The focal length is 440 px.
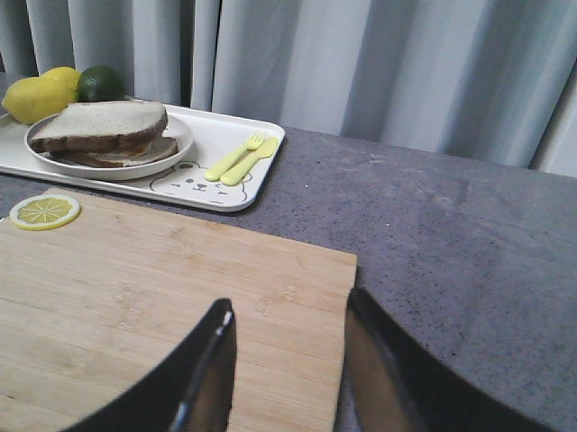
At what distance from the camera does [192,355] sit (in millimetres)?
84

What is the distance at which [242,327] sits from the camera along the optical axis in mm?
334

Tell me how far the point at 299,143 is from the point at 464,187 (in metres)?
0.25

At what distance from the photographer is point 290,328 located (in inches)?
13.31

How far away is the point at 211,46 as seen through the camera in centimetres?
70.7

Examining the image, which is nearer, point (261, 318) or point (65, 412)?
point (65, 412)

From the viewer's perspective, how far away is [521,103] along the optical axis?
67.9 centimetres

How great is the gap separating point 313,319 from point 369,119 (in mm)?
465

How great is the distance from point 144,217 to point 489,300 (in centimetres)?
34.0

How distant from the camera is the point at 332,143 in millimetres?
702

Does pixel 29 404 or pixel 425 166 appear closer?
pixel 29 404

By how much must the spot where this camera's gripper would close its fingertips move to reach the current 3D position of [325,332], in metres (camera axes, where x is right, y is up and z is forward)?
(0.027, -0.065, 0.221)

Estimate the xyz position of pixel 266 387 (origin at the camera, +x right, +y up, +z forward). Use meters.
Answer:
(-0.013, -0.119, 0.292)

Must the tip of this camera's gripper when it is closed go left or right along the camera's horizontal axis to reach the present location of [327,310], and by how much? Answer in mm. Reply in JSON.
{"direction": "right", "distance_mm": 31}

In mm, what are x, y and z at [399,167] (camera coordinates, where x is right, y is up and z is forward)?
(167, 55, 651)

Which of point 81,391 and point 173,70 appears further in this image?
point 173,70

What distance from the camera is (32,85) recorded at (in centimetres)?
60.0

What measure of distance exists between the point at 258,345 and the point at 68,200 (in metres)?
0.26

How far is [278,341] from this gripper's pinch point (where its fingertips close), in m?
0.22

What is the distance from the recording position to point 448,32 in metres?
0.64

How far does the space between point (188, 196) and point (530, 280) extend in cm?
37.2

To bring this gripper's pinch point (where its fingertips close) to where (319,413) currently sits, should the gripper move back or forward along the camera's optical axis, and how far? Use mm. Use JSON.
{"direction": "forward", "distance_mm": 164}

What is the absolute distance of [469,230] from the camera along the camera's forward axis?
0.52 meters

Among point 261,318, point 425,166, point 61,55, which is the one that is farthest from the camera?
point 61,55

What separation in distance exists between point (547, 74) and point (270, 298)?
54.8 centimetres

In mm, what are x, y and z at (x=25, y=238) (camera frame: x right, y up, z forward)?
(-228, -29, 393)

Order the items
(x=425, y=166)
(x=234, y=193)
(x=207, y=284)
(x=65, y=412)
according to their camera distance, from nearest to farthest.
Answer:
(x=65, y=412), (x=207, y=284), (x=234, y=193), (x=425, y=166)
